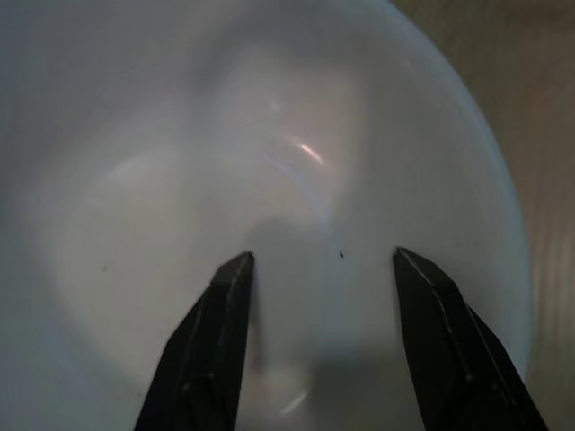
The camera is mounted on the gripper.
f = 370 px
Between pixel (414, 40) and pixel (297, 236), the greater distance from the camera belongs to pixel (297, 236).
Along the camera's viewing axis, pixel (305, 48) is 3.9 in out.
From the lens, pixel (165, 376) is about 2.7 in away.
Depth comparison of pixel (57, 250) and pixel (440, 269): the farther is pixel (57, 250).
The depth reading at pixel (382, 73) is 3.7 in.
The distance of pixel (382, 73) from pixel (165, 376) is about 3.4 in.
